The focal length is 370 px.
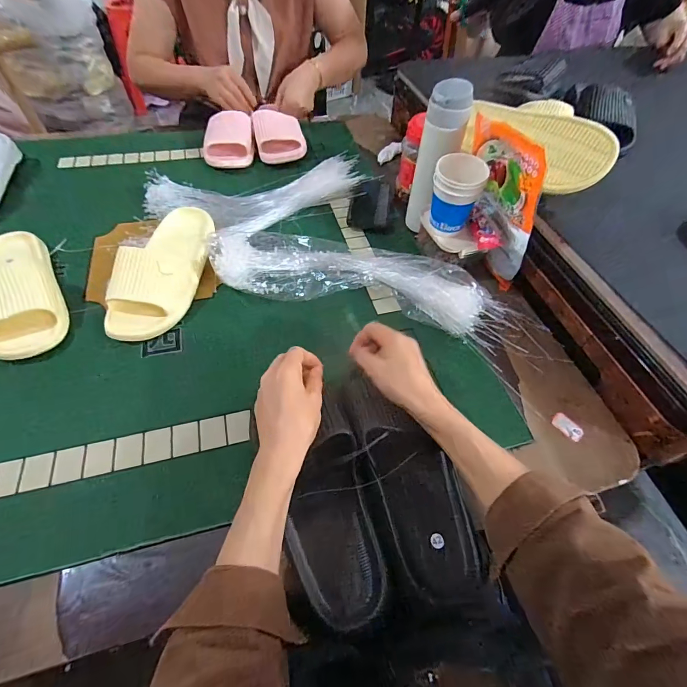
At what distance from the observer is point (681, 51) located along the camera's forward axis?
872 mm

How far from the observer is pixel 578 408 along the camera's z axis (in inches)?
18.78

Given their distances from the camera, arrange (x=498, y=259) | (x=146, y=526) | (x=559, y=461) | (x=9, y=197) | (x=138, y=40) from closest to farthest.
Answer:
(x=146, y=526) → (x=559, y=461) → (x=498, y=259) → (x=9, y=197) → (x=138, y=40)

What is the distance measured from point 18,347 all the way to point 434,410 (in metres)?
0.534

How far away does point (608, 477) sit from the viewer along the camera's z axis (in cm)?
43.7

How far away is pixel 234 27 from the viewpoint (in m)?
0.901

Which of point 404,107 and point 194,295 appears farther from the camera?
point 404,107

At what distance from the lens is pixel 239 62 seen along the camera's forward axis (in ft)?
3.117

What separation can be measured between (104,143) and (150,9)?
1.215 ft

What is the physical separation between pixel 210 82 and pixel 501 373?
2.959ft

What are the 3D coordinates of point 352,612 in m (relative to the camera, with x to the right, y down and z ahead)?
(0.008, 0.237, 0.326)

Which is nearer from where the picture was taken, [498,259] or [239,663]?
[239,663]

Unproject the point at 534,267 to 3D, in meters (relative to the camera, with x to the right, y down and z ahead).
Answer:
(0.296, -0.117, 0.573)

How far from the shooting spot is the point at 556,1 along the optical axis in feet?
3.295

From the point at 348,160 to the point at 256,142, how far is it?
0.209 m

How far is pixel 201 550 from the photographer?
0.377m

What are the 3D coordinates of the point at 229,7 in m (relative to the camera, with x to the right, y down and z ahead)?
(-0.271, -0.795, 0.876)

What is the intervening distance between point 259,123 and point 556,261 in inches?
26.79

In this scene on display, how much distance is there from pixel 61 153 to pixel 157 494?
789 mm

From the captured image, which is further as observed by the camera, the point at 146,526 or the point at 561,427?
the point at 561,427

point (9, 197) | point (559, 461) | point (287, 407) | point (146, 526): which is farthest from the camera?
point (9, 197)

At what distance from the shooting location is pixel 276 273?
560 mm

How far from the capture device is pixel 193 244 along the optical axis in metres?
0.583
